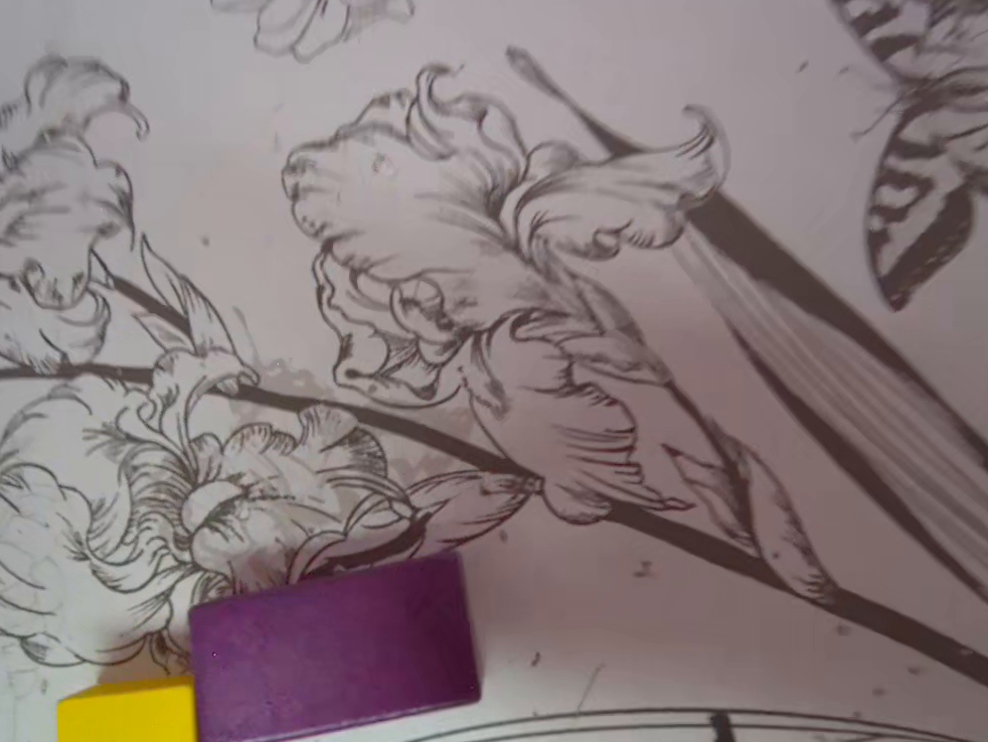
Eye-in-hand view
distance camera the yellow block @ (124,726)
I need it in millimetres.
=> That's 142 millimetres.
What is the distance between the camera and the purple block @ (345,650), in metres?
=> Roughly 0.142 metres from the viewpoint.
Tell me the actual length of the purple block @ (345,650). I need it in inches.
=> It's 2.3 inches long.
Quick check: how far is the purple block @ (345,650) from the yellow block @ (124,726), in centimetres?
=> About 4.9 centimetres.
